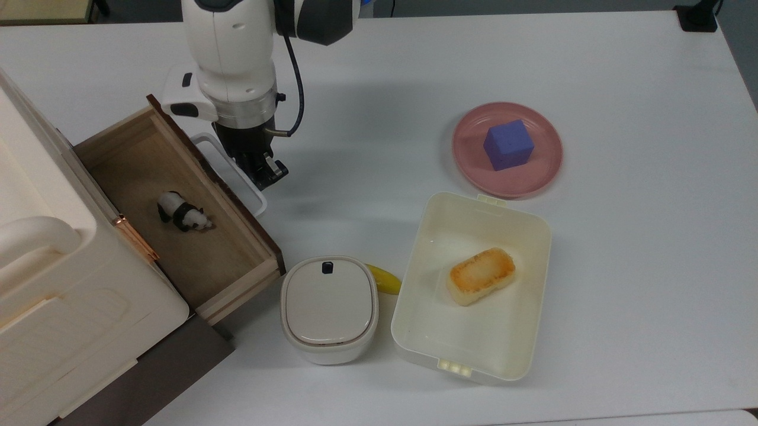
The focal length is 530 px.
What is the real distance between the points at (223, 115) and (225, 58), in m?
0.09
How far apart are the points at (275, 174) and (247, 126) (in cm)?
9.7
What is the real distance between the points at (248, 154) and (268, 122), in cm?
7.2
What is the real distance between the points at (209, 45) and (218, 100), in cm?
8.1
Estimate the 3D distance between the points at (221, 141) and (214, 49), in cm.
17.2
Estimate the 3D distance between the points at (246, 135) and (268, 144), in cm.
4.5
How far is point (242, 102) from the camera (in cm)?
57.9
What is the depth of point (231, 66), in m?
0.53
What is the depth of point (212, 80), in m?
0.56
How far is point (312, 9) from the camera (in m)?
0.56
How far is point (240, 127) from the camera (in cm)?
61.2
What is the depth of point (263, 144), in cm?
66.7
